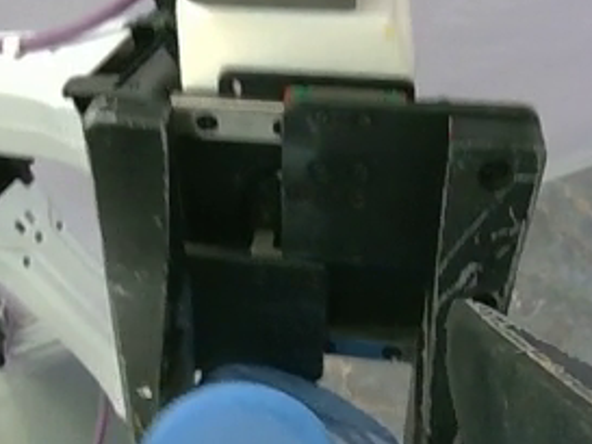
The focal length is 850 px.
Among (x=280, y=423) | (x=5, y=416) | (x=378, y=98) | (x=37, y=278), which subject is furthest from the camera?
(x=5, y=416)

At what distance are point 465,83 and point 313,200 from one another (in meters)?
0.680

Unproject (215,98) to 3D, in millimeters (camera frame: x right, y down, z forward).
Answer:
(-21, -32, 219)

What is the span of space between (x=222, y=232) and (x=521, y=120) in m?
0.089

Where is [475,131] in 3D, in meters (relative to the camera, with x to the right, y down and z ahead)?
(0.040, -0.021, 0.197)

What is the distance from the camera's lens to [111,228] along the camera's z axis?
21.2 centimetres

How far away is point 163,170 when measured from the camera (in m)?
0.205

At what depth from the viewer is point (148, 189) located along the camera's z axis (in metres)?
0.208

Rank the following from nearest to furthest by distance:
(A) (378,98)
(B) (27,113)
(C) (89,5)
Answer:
(A) (378,98) → (B) (27,113) → (C) (89,5)

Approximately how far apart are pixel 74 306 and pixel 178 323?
352mm

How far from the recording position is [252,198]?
0.780 feet

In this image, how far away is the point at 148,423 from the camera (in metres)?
0.210

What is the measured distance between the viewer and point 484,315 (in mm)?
139

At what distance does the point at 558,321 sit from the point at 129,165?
60.8 centimetres

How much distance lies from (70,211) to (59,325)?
0.339 metres

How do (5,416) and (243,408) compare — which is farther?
(5,416)

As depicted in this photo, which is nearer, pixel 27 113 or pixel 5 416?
pixel 27 113

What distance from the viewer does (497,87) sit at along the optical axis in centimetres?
87.7

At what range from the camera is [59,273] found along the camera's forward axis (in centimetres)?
54.9

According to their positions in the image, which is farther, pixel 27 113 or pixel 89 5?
pixel 89 5

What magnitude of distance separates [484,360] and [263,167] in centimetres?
11.2

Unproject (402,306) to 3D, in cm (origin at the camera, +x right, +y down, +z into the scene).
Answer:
(3.1, 2.5, 25.5)

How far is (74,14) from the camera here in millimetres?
753
